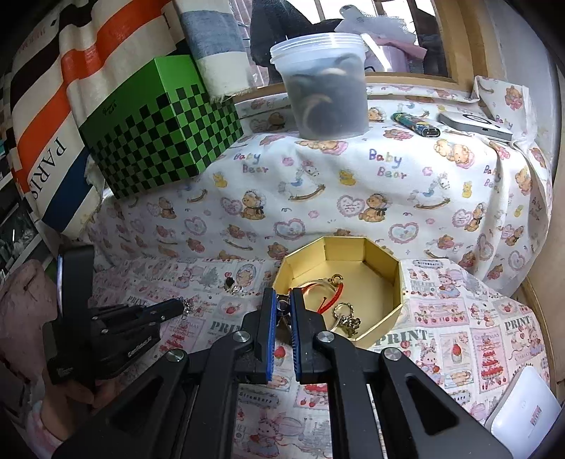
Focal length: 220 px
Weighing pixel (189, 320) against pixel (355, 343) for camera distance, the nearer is pixel (355, 343).
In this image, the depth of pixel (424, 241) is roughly 21.7 centimetres.
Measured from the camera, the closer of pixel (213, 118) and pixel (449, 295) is pixel (449, 295).
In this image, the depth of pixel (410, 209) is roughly 19.5 centimetres.
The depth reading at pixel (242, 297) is 25.0 centimetres.
